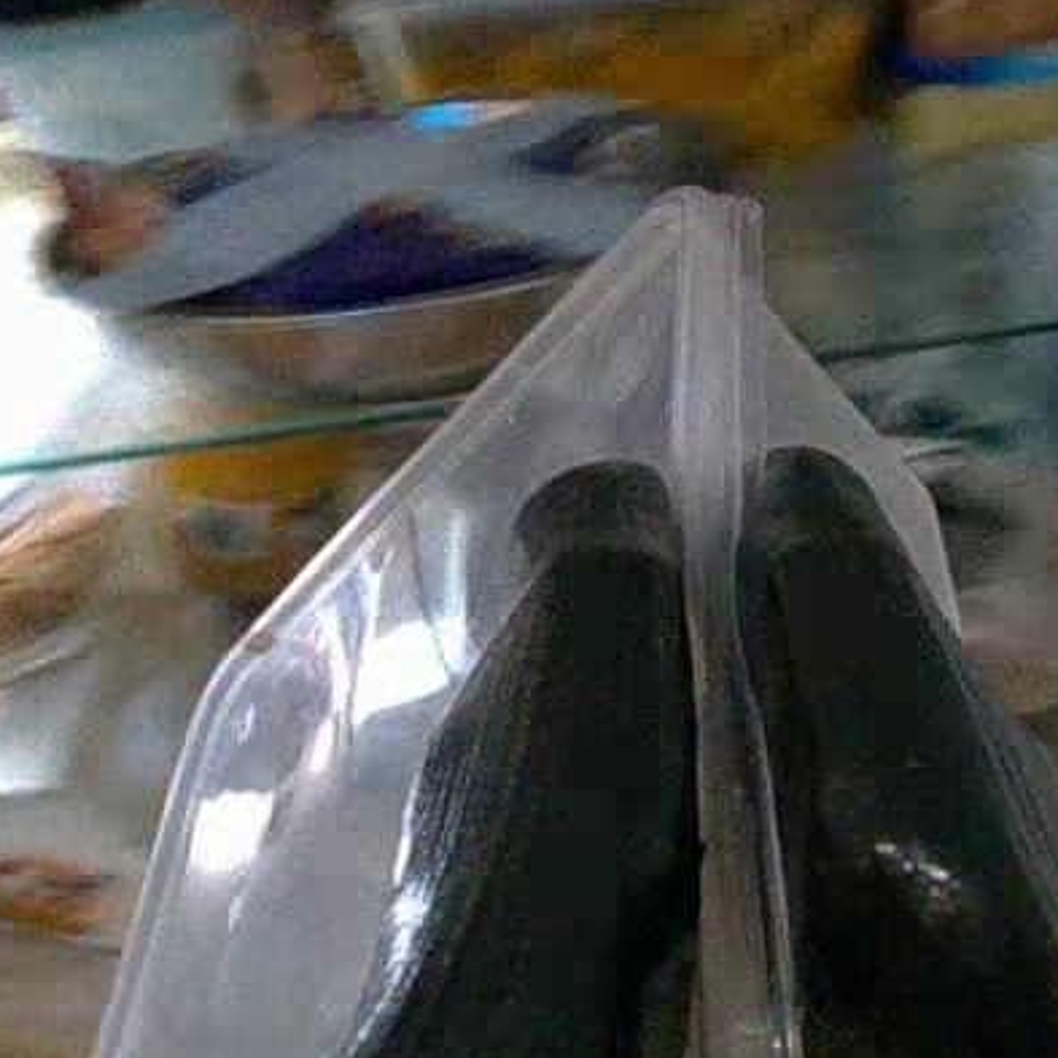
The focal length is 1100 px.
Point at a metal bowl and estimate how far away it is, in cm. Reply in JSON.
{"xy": [415, 348], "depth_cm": 21.4}
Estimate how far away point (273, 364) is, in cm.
21.5
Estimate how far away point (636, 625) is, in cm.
6.9
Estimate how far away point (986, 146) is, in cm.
34.5
